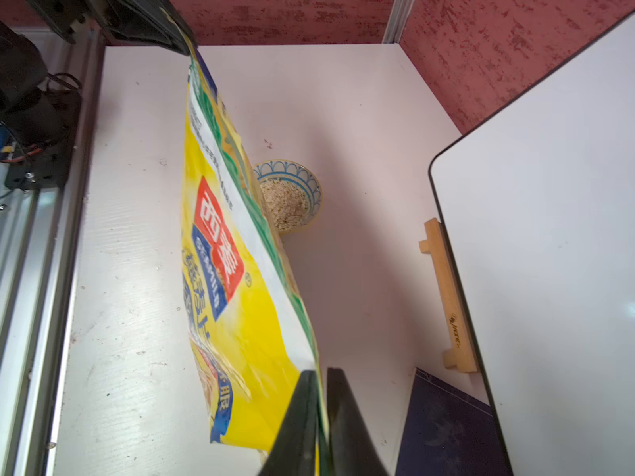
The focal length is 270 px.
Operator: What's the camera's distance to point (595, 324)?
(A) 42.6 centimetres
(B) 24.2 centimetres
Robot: B
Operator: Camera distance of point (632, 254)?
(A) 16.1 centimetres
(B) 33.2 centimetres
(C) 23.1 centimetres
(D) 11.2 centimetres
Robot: C
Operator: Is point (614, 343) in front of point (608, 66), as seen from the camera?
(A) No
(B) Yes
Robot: B
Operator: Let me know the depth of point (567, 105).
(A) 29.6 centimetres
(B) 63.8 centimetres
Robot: A
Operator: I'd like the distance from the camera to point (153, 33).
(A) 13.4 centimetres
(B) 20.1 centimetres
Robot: B
